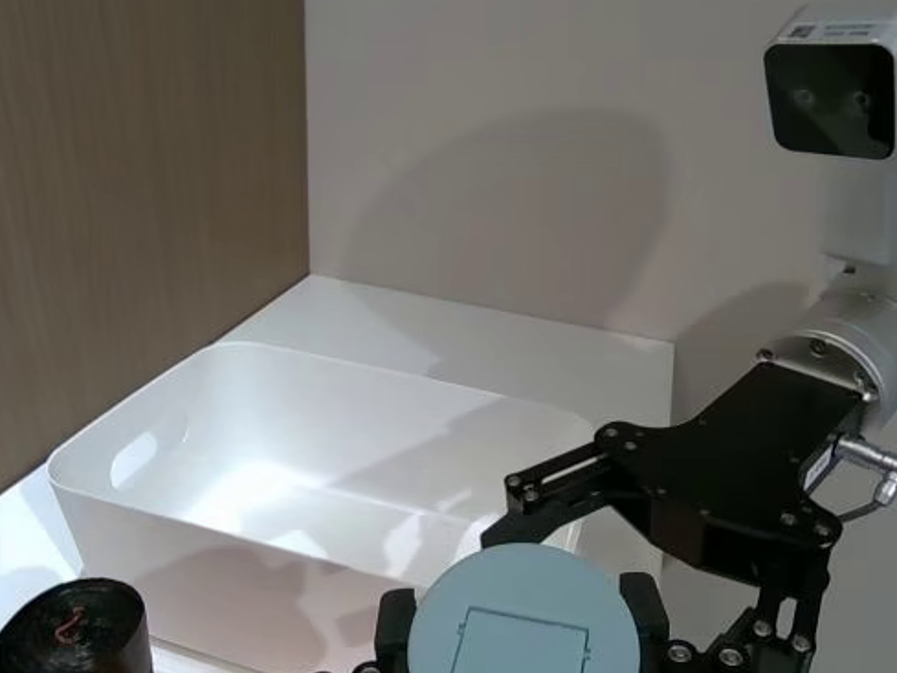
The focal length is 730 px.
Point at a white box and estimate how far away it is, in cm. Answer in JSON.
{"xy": [272, 485], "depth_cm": 57.3}
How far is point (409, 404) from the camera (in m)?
0.532
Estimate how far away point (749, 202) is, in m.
0.798
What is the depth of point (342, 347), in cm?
79.0
